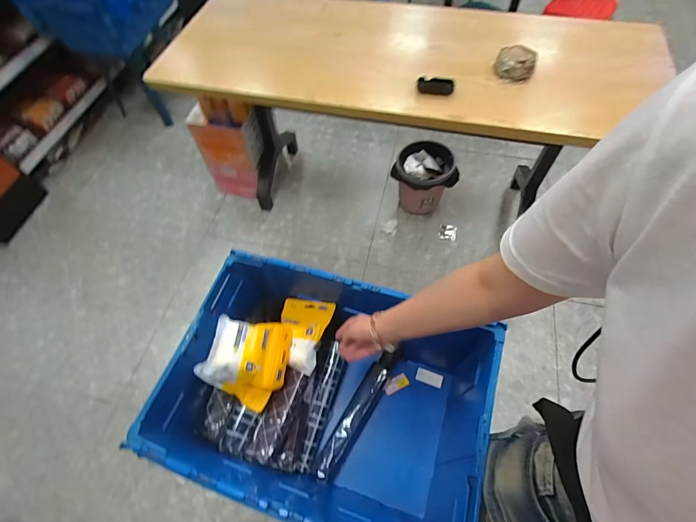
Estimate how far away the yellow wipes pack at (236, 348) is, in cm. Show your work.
Edges: (195, 365), (287, 364)
True size ≈ 18.8 cm
Size in the image = √((287 − 195)² + (365 − 364)²) = 92 px
Focal length ≈ 360 px
Distance = focal length × true size ÷ size in the image = 360 × 18.8 ÷ 92 = 73.6 cm
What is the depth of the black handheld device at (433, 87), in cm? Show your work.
Edges: (416, 84), (454, 88)
True size ≈ 11.0 cm
Size in the image = √((454 − 416)² + (88 − 84)²) = 38 px
Distance = focal length × true size ÷ size in the image = 360 × 11.0 ÷ 38 = 104.2 cm
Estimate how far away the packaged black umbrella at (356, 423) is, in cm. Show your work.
Edges: (395, 348), (319, 479)
True size ≈ 35.6 cm
Size in the image = √((395 − 319)² + (479 − 348)²) = 151 px
Distance = focal length × true size ÷ size in the image = 360 × 35.6 ÷ 151 = 84.9 cm
